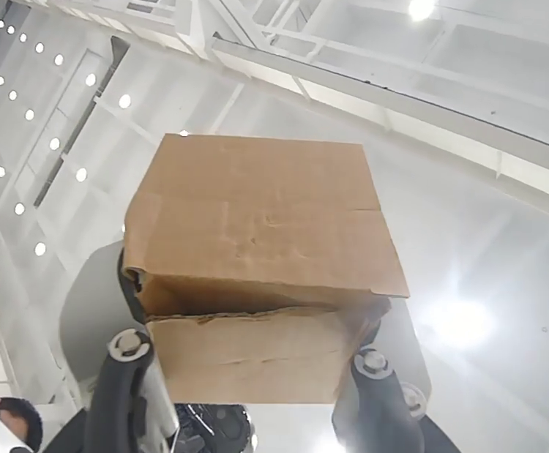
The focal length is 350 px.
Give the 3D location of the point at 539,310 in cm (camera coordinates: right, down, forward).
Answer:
(322.8, 100.8, 421.6)

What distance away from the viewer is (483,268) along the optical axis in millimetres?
4589

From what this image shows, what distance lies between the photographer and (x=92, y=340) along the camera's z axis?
85 millimetres

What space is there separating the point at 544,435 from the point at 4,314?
29.503ft

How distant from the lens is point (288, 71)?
593.3 centimetres

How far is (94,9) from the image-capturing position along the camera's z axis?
7.010 meters

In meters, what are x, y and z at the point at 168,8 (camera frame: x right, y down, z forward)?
(-1.945, -3.994, 6.736)

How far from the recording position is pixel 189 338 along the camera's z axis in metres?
0.100

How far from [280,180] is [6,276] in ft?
27.841

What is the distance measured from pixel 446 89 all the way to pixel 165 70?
5275 mm

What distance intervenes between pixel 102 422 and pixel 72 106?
29.615 ft

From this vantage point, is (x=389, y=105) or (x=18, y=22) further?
(x=18, y=22)

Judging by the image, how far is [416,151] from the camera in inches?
207.57

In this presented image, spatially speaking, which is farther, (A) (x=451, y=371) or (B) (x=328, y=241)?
(A) (x=451, y=371)

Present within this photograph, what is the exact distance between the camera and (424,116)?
4904 millimetres

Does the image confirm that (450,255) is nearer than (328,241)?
No

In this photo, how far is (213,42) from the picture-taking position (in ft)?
21.744
